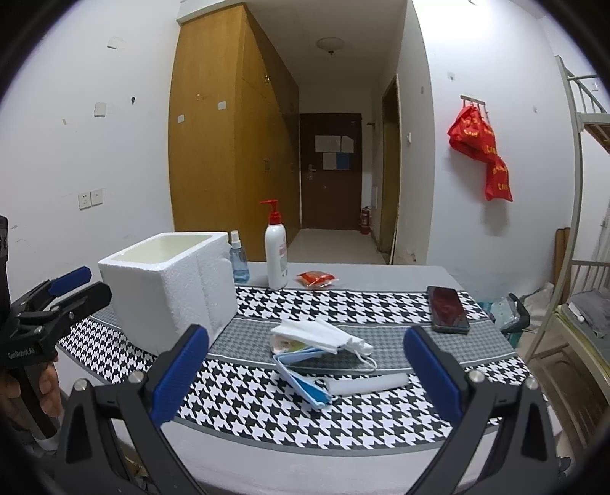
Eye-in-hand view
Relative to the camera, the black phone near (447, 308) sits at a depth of 0.40 metres.
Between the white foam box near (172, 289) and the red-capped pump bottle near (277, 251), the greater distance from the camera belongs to the red-capped pump bottle.
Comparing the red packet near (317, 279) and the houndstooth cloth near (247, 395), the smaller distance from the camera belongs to the houndstooth cloth.
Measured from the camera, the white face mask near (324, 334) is 0.30 metres away.
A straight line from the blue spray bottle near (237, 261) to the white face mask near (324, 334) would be 0.33 metres long.
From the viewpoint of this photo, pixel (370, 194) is 3.79 metres away.
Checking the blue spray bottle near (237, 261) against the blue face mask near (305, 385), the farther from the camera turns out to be the blue spray bottle.
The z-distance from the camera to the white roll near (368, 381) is 0.27 metres.
